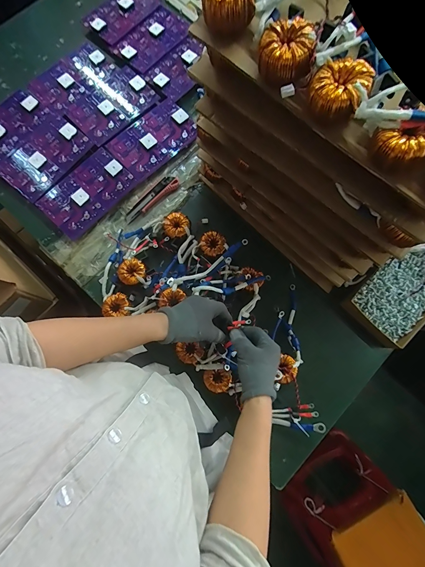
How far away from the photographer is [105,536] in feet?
0.657

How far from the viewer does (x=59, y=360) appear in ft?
1.215

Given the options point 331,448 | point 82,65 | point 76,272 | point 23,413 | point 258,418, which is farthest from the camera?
point 331,448

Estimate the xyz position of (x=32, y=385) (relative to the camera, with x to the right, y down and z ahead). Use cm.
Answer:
(-16.6, 9.4, 25.7)

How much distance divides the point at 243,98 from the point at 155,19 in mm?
581

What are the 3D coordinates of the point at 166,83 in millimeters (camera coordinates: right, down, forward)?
(-113, -494, 691)

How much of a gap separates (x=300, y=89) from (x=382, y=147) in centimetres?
11.4

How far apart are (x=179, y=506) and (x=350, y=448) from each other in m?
1.028

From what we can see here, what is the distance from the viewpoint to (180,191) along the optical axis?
66.4cm

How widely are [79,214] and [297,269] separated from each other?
505mm

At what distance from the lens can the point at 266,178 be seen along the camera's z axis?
0.496 metres

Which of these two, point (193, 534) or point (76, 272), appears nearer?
point (193, 534)

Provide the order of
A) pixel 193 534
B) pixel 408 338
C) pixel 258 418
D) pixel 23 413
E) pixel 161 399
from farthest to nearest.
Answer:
pixel 408 338, pixel 258 418, pixel 161 399, pixel 193 534, pixel 23 413

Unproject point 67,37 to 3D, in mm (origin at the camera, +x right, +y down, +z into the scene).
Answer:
(-392, -666, 756)

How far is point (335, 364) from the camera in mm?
612

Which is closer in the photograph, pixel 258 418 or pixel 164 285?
pixel 258 418

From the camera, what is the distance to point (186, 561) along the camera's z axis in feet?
0.805

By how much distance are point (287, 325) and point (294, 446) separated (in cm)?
24.1

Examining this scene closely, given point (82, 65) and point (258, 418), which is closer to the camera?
point (258, 418)

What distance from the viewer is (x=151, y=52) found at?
0.715 meters

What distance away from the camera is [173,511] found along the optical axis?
0.844ft

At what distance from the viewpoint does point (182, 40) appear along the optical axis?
2.379 ft

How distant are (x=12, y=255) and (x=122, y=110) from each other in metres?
0.492
